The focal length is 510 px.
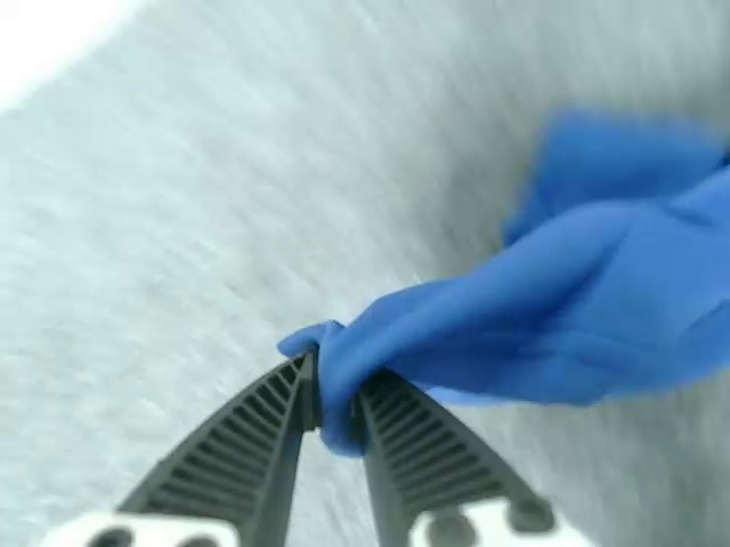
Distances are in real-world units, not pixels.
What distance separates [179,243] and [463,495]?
0.31m

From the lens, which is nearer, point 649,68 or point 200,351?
point 649,68

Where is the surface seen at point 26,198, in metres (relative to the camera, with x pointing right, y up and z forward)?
(-0.254, 0.058, 0.390)

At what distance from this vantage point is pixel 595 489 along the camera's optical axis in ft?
0.88

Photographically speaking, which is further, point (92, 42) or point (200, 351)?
point (92, 42)

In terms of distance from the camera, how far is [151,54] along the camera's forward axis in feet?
1.22

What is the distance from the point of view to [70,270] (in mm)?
372

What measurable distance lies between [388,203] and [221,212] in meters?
0.11

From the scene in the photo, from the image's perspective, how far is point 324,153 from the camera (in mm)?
326

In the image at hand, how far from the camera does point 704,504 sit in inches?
9.97

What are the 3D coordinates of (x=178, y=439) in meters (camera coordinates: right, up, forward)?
(-0.120, -0.107, 0.336)

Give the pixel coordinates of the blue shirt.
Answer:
[548,319]

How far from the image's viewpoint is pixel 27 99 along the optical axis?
1.314 feet

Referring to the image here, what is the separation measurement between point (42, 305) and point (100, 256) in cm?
6.0

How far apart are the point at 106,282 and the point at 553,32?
1.075 ft

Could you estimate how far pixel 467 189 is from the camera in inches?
11.76

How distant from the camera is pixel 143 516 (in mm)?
75

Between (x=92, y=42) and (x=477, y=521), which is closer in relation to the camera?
(x=477, y=521)
